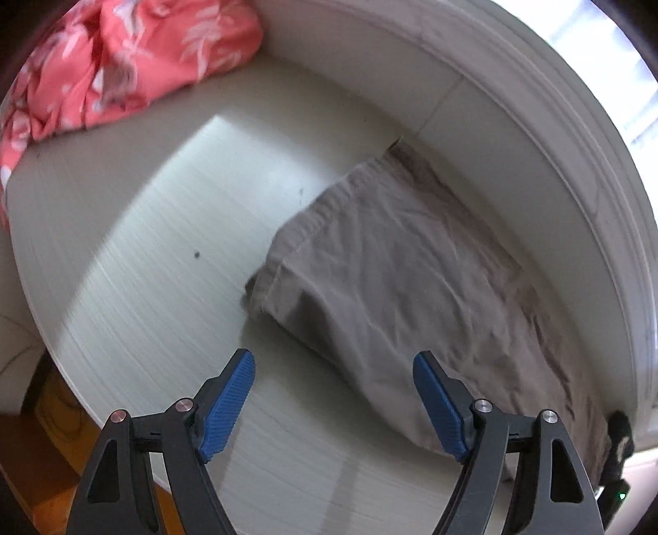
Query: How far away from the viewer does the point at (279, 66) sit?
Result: Approximately 31.9 cm.
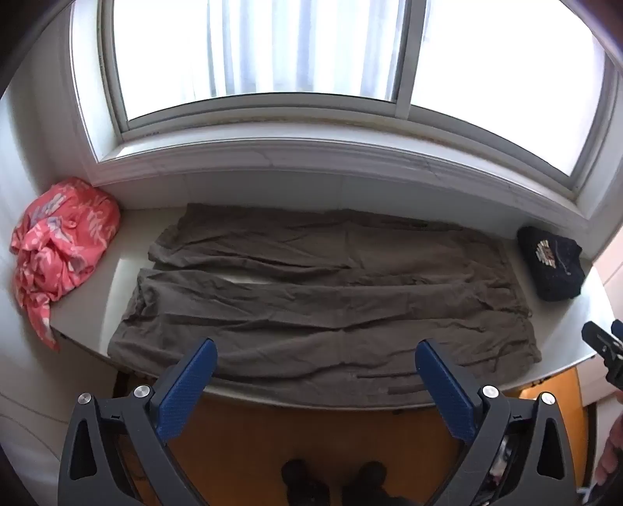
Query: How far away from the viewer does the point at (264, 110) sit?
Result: Approximately 46.8 cm.
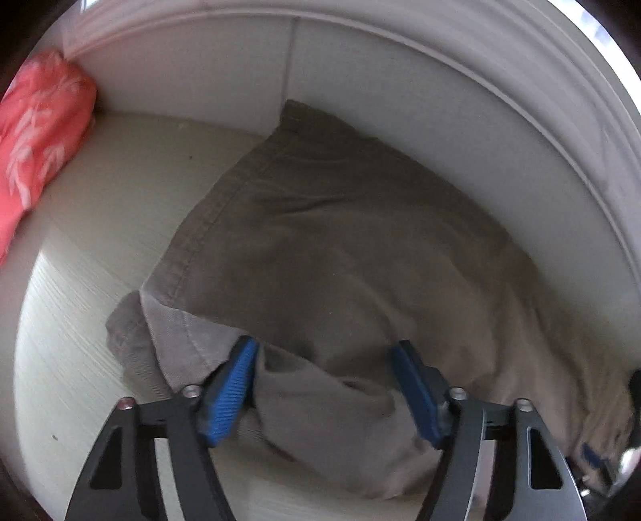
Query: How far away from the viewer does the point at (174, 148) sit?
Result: Approximately 16.3 cm.
